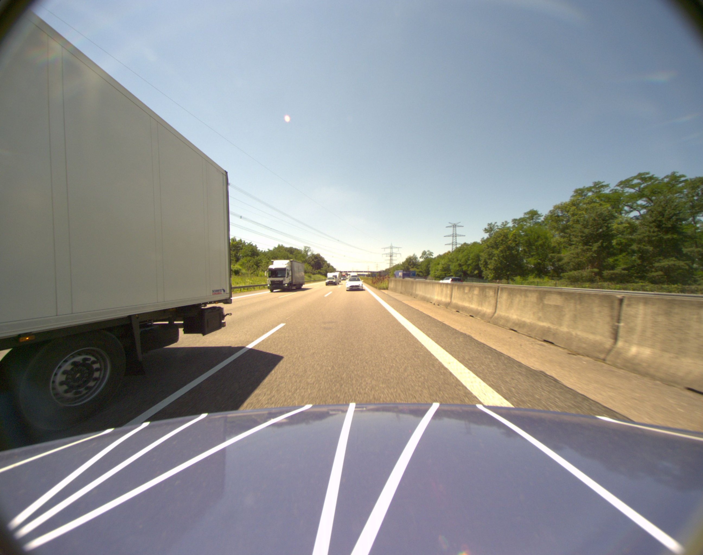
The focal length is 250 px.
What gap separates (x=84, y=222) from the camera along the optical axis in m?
2.68

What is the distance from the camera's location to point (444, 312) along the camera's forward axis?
10.9m

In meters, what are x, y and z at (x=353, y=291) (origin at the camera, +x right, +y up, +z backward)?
(0.08, -1.15, -26.16)

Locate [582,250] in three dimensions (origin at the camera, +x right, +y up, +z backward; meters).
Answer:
(41.05, 5.35, -44.04)

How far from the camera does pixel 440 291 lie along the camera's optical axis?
1264 centimetres

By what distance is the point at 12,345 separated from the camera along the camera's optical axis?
2.08 meters

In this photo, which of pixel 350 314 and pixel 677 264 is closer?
pixel 350 314

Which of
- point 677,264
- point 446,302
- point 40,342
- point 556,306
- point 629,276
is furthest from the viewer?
point 629,276

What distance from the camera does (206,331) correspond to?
4889 millimetres

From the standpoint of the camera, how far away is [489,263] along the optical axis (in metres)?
59.9

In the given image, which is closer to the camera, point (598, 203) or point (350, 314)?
point (350, 314)

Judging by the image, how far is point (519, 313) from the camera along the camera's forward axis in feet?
21.4

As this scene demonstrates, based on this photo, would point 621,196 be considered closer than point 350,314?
No

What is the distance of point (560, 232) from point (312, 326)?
71825mm

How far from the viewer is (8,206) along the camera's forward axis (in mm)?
2102

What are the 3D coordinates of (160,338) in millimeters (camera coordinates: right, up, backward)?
(-3132, -946, -4025)

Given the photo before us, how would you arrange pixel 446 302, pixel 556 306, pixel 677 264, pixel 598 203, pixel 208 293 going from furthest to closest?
pixel 598 203 → pixel 677 264 → pixel 446 302 → pixel 556 306 → pixel 208 293

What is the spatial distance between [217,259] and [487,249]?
208 ft

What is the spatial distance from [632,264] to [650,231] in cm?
574

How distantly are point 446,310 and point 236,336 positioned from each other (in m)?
8.61

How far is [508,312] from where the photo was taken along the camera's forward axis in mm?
6982

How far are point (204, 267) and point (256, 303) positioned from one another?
484 inches

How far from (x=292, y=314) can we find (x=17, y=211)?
9.08m
